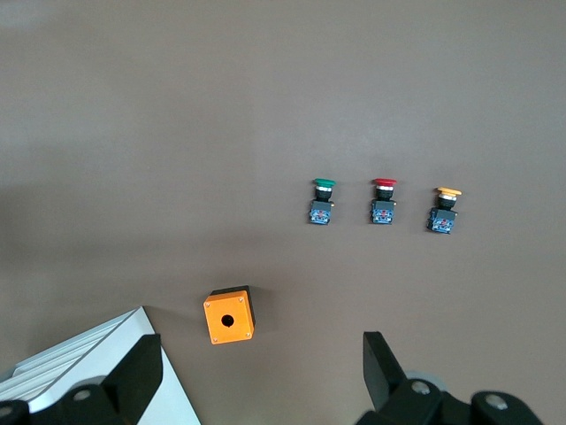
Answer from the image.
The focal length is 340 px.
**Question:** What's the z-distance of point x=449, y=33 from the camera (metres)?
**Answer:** about 0.586 m

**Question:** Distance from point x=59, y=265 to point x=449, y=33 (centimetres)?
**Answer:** about 83.3 cm

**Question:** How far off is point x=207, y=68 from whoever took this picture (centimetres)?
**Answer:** about 60.8 cm

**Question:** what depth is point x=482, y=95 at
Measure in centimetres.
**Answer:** about 59.5 cm

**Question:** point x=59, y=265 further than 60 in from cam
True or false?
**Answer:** false

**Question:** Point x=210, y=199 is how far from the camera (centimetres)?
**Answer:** about 63.3 cm

